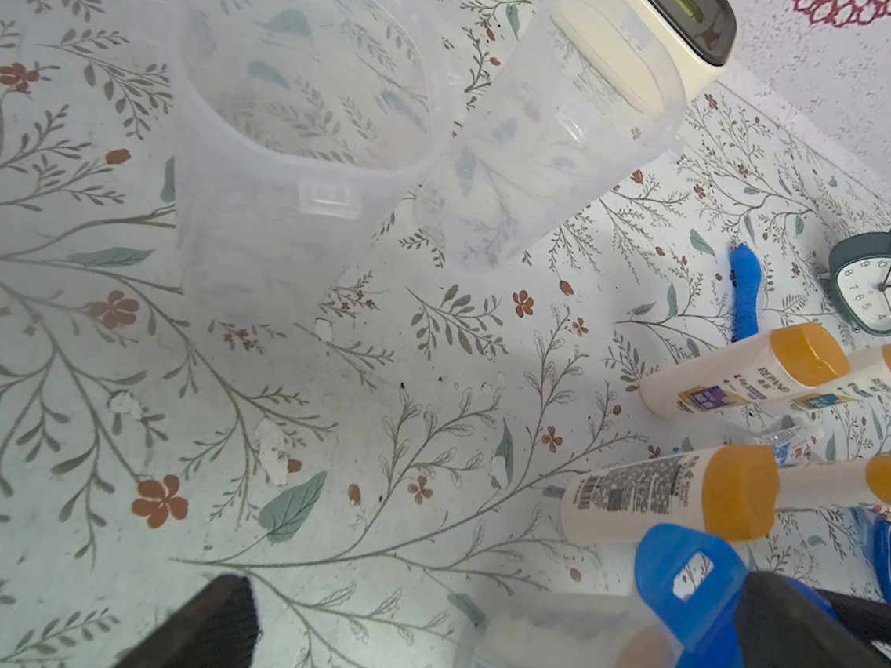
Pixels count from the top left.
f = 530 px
- Estimate the lid located at [810, 353]'s real width, not how big it looks in the image. I need it in cm.
- ~3 cm
- How far are the lid located at [810, 353] and the teal alarm clock located at [884, 281] from each other (cm)?
- ~31 cm
